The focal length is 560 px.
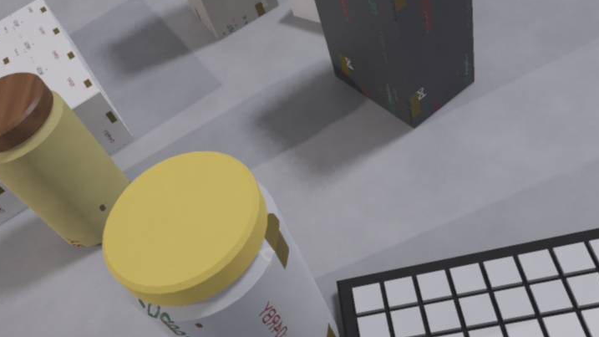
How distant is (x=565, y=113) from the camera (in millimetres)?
392

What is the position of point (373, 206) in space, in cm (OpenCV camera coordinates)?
(5.1, 2.6, 38.4)

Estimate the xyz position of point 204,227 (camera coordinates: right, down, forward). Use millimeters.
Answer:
(-37, 23, 215)

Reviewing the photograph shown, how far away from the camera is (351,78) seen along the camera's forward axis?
451 millimetres

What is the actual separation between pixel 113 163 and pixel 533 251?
0.294m

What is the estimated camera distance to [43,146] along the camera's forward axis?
0.349 m

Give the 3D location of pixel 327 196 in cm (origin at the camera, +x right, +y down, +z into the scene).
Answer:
(2.0, 2.0, 39.9)

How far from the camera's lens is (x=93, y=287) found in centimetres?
40.3

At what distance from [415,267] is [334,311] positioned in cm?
5.6

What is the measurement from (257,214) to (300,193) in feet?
0.632

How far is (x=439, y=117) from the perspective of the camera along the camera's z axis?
418 mm

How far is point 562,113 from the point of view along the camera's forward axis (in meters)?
0.392

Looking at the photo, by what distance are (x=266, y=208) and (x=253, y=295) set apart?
1.43 inches

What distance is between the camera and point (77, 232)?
0.406 metres

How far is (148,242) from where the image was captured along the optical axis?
8.58 inches

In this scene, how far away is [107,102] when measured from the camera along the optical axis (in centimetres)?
45.9
